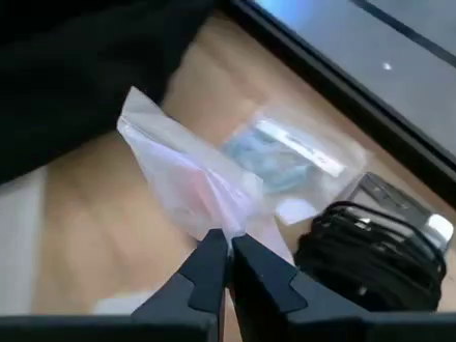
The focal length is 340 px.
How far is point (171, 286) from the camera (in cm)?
6.8
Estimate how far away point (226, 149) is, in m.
0.28
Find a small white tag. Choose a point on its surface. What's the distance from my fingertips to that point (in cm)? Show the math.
Where the fingertips would meet: pixel (229, 245), depth ≈ 10.9 cm
Small white tag: pixel (315, 155), depth ≈ 27.3 cm
Ahead = object depth - fingertip depth = 27.3 - 10.9 = 16.4 cm
Right of the fingertips ≈ 8.6 cm
Down from the fingertips ≈ -4.4 cm
Straight-line distance = √(ahead² + right² + down²) = √(16.4² + 8.6² + (-4.4)²) = 19.0 cm
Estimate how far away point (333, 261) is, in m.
0.20
